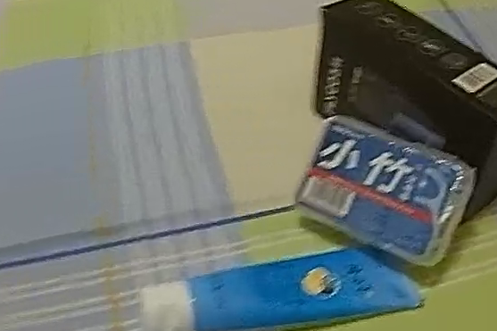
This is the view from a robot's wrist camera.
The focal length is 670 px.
Operator: Give me the width of the blue tube near column 339, row 283, please.
Robot: ~1.3 inches
